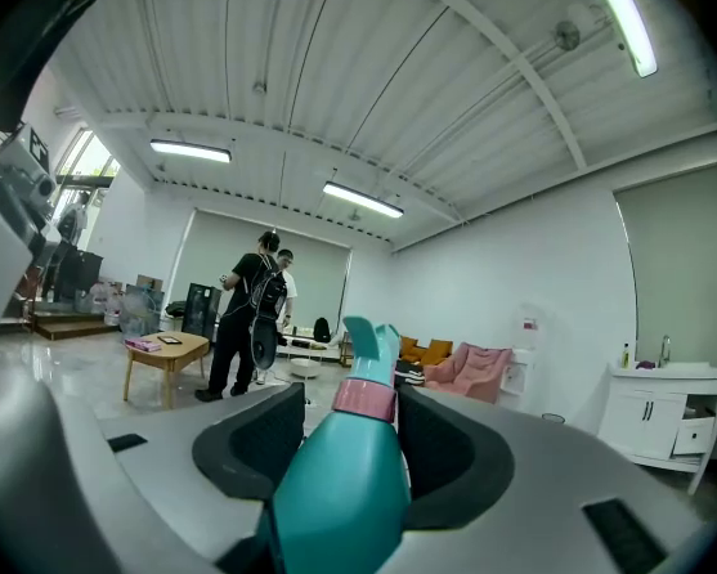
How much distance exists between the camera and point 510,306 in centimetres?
214.7

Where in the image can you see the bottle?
(340,506)

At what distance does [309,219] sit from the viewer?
13.243ft

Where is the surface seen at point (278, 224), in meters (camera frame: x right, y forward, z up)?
(-1.656, 3.771, 1.312)

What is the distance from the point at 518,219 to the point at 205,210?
542.7cm

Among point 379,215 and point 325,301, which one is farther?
point 325,301

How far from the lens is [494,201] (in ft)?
7.783

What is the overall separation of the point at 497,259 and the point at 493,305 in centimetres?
65.9

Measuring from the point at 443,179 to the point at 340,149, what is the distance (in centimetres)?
143.4

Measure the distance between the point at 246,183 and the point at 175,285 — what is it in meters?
2.410

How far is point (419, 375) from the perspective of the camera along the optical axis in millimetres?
2436

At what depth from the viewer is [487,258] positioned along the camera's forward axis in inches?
102.45

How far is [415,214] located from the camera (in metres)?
3.411

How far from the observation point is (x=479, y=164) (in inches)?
77.34

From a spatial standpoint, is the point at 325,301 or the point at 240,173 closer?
the point at 240,173

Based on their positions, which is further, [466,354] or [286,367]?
[286,367]

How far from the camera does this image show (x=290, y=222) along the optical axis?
387.1cm

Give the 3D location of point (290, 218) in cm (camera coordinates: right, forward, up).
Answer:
(-143.9, 386.5, 147.2)
